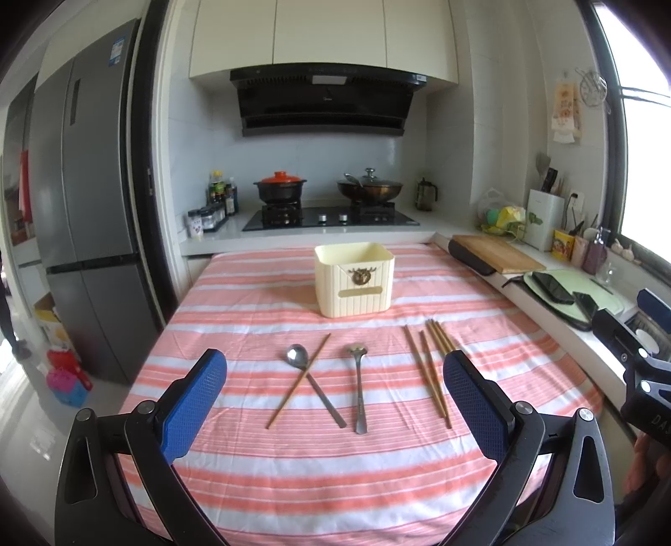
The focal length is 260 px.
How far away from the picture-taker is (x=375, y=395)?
0.366 m

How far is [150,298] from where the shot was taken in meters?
0.893

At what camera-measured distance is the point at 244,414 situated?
1.071 feet

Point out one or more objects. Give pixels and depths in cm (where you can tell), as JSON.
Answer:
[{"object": "fridge", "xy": [92, 209]}, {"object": "single chopstick", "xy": [299, 381], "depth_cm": 39.2}, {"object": "wok", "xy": [369, 187], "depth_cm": 106.8}, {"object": "striped tablecloth", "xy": [251, 318], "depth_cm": 54.9}, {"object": "cream utensil box", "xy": [355, 279], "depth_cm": 52.8}, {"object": "red-lidded pot", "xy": [279, 187], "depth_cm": 107.5}]

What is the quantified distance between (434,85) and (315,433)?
1505 mm

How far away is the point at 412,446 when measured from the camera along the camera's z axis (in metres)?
0.278

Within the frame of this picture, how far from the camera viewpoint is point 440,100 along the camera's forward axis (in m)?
1.102

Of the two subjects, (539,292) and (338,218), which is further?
(338,218)

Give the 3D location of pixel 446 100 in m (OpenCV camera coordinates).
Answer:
(0.605, -0.952, 1.051)

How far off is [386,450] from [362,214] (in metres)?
1.039

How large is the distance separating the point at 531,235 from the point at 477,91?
70.8 cm

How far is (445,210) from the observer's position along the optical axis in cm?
128.5

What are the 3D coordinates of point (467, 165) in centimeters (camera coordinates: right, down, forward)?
(63.6, -53.3, 102.5)

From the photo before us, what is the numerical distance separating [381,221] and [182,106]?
3.345ft

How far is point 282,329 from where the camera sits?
52.0 cm

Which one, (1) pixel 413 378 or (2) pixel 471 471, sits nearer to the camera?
(2) pixel 471 471

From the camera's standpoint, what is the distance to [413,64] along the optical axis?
850 millimetres

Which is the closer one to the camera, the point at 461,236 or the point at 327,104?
the point at 461,236
